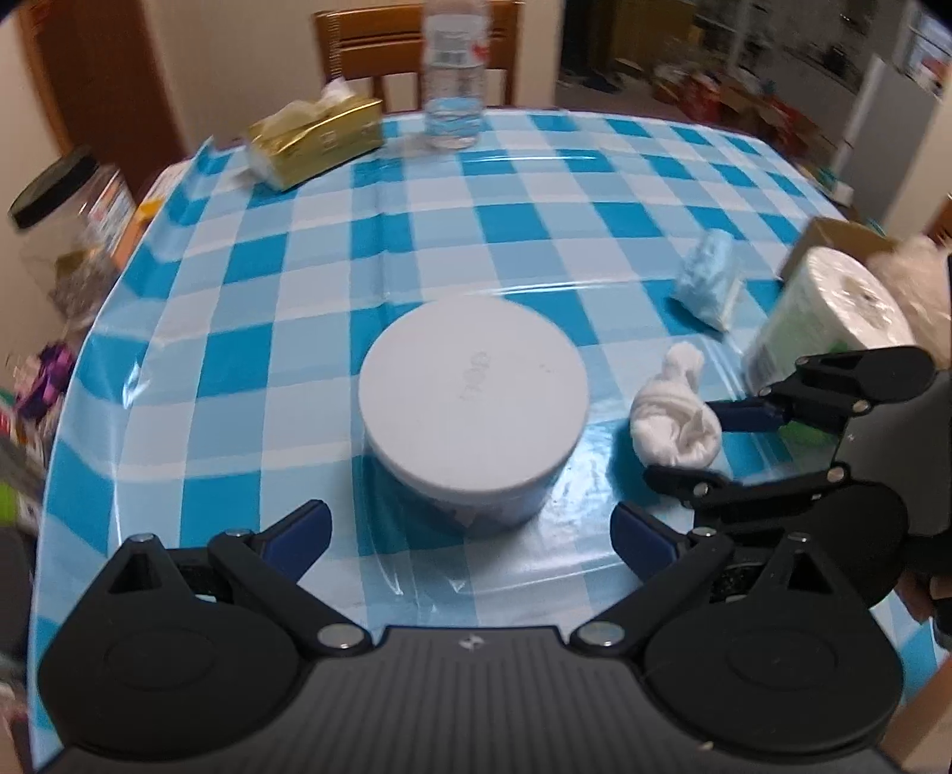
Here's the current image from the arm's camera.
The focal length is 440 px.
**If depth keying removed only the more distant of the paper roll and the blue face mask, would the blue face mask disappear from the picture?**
yes

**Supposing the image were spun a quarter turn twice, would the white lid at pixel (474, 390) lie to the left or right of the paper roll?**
right

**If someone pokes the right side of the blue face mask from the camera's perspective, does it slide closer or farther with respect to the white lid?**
closer

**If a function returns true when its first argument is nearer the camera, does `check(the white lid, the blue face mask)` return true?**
yes

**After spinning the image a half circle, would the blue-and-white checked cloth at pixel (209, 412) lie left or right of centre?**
right

